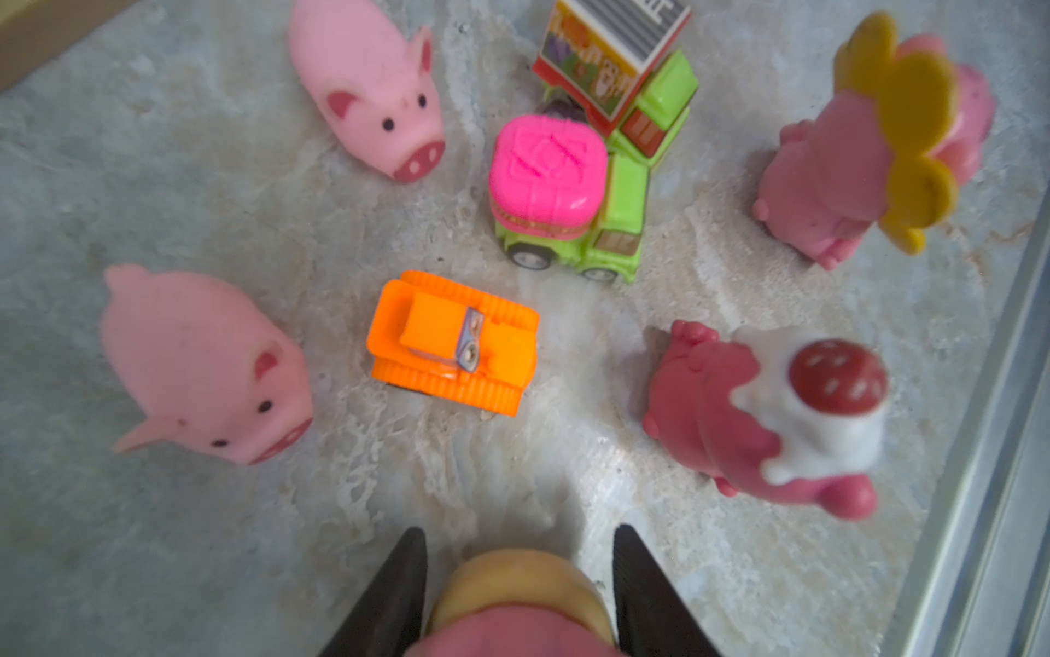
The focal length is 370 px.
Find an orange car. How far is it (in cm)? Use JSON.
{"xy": [450, 338], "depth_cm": 8.0}
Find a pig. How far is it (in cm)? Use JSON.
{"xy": [209, 368], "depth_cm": 7.9}
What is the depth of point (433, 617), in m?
0.081
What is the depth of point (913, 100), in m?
0.082
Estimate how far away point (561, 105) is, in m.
0.116
